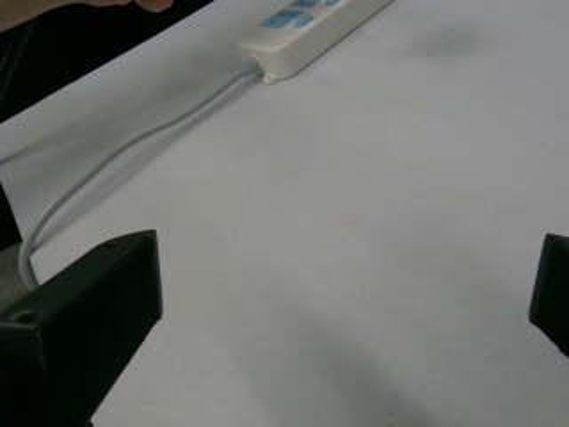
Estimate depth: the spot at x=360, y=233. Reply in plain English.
It's roughly 0.203 metres from the lens.
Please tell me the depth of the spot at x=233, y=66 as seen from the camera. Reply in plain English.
It's 0.401 metres away.
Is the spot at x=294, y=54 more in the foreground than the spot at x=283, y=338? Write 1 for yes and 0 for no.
0
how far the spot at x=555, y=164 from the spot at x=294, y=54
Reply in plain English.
Somewhere around 0.225 metres.
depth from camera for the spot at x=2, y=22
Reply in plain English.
Approximately 0.312 metres.
